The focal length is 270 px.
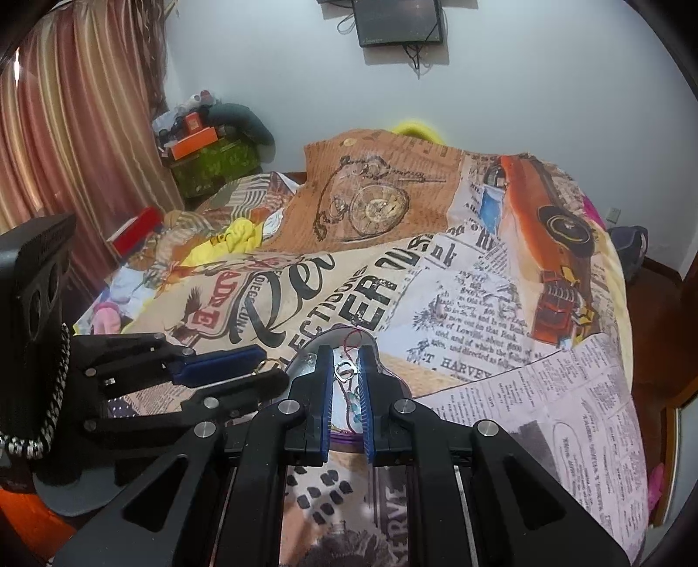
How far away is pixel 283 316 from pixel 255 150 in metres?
1.658

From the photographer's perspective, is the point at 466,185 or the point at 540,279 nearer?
the point at 540,279

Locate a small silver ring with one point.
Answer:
(343, 374)

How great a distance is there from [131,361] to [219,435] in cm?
9.4

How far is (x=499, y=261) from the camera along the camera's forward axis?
13.42 inches

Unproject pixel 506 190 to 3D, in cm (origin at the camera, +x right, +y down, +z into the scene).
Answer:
(40.1, -23.5, 52.8)

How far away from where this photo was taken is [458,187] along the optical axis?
488mm

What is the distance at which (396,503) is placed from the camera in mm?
136

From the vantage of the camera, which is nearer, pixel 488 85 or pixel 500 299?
pixel 500 299

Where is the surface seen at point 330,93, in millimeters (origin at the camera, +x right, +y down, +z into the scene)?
(-55, -1046, 1179)

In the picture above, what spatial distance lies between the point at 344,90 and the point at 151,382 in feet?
4.926

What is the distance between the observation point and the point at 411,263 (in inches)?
12.48

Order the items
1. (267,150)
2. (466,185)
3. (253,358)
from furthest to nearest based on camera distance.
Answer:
1. (267,150)
2. (466,185)
3. (253,358)

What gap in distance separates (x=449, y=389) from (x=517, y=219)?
0.438 meters

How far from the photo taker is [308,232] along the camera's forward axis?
58.4 centimetres

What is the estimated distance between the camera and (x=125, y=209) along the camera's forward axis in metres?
1.313

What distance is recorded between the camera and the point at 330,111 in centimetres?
125.7

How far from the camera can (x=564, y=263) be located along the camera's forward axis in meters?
0.378
